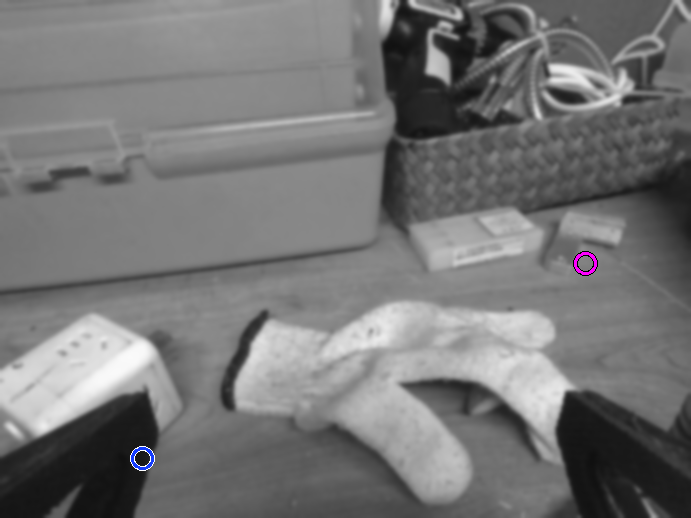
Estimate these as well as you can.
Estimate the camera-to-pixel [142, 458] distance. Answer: Approximately 0.091 m
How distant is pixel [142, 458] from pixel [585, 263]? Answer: Approximately 0.326 m
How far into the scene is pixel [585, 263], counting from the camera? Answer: Approximately 0.323 m
